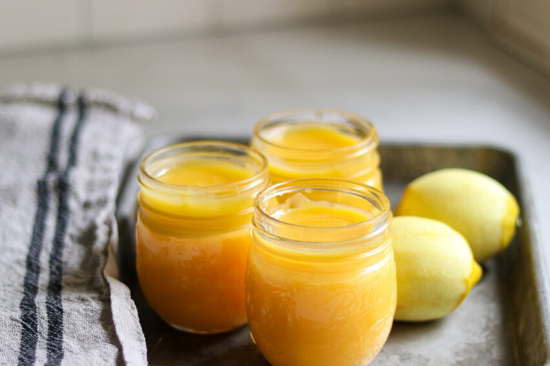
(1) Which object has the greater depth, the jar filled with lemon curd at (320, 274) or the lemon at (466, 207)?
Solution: The lemon.
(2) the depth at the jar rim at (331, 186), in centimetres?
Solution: 57.3 cm.
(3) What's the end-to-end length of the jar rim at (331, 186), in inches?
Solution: 2.8 in.
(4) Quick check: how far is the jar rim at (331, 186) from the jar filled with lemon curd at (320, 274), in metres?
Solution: 0.063 m.
